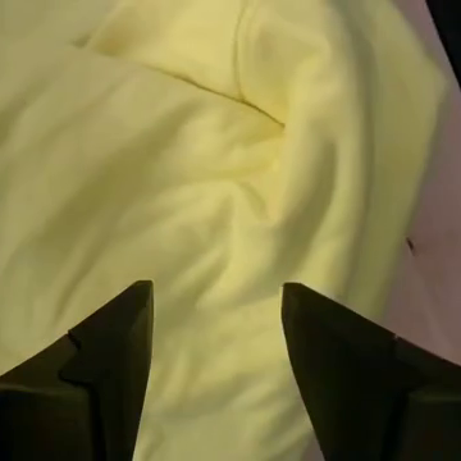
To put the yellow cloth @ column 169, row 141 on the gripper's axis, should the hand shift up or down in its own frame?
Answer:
Up.
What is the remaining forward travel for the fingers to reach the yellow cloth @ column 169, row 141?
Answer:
7.9 cm.
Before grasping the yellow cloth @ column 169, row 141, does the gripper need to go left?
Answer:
Yep.
